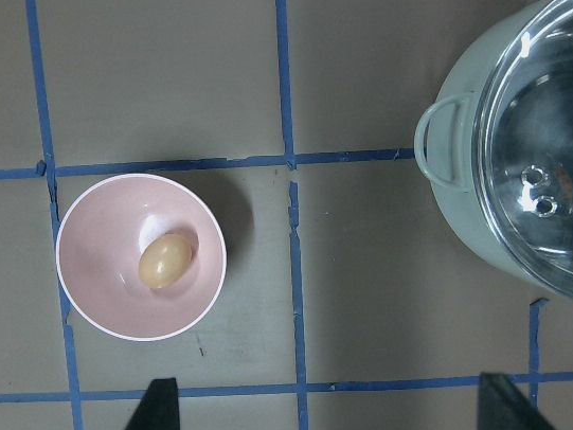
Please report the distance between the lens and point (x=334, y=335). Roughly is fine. 51 cm
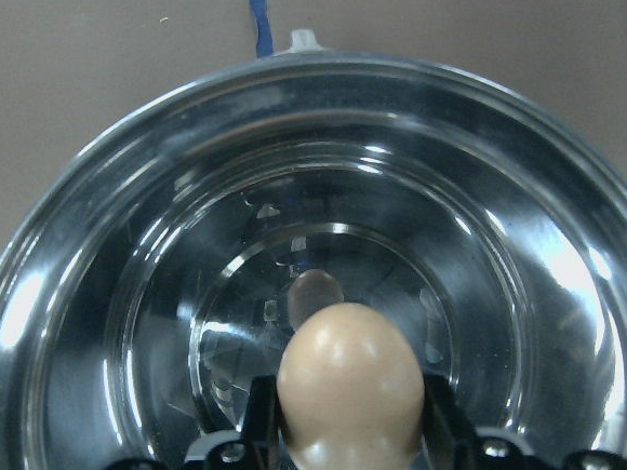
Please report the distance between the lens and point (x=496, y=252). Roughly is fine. 21 cm
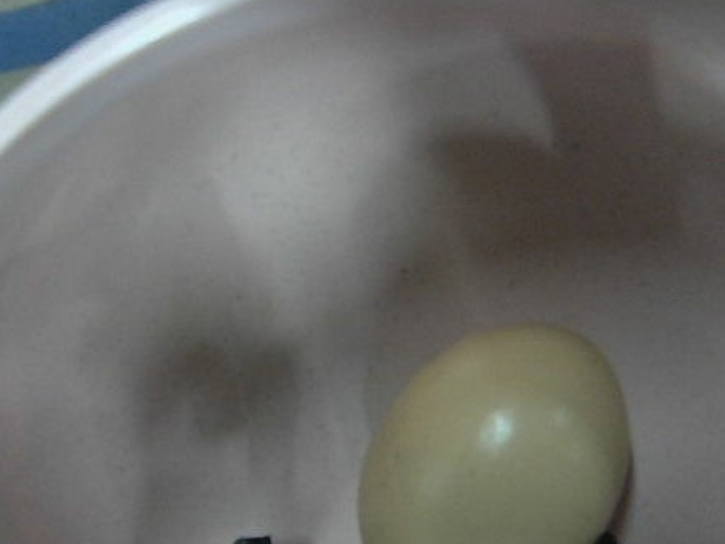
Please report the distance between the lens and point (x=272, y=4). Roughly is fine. 8 cm
